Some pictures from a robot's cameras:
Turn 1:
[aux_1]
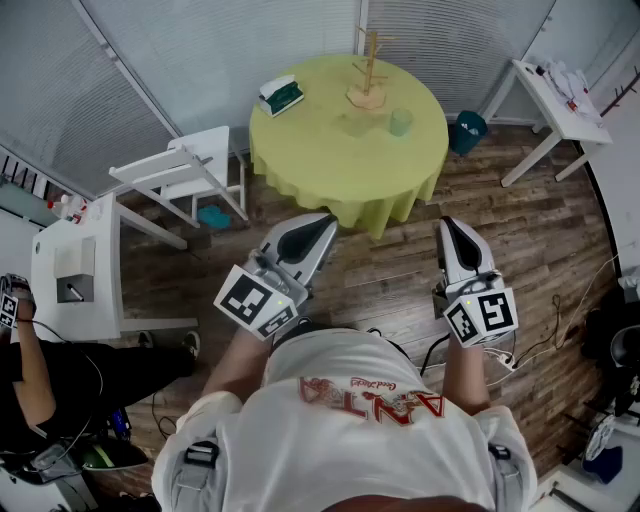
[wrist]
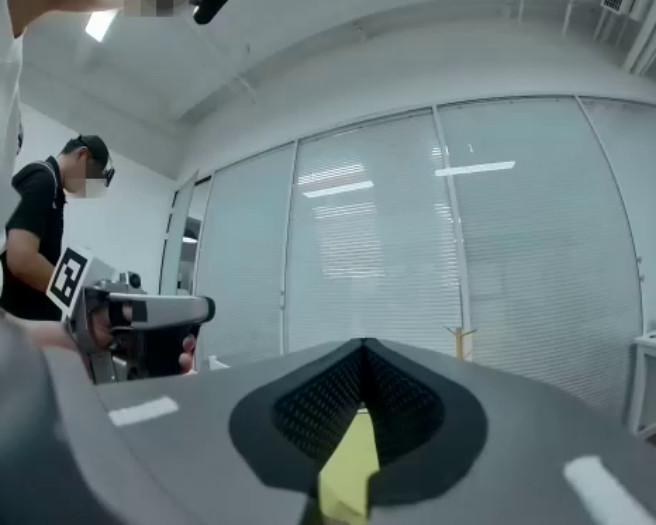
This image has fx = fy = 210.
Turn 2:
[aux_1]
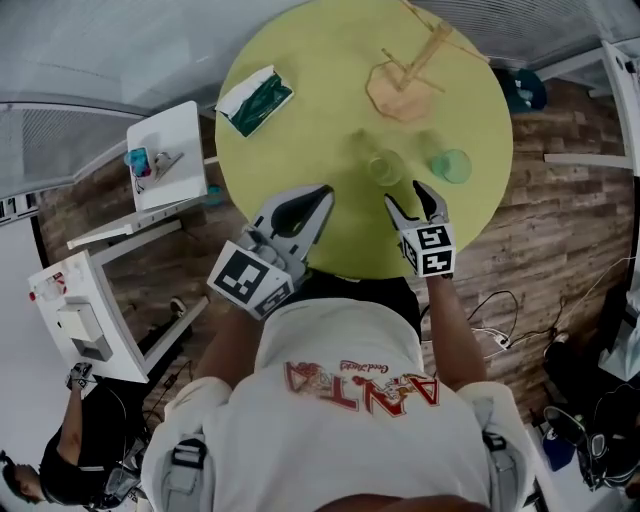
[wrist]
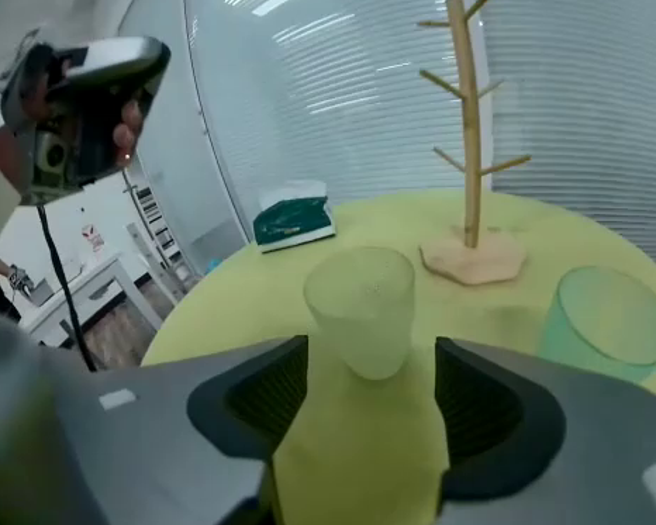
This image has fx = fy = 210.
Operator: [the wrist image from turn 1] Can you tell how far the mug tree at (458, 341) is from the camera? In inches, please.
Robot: 24.6 inches.
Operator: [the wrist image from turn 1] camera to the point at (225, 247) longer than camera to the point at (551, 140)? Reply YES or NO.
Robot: YES.
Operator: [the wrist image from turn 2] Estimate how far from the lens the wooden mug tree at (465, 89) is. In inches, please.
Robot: 6.1 inches.
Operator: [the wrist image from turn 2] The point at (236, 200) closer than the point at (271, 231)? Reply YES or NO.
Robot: NO.
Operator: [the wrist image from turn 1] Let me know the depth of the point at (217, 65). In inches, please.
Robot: 63.2 inches.
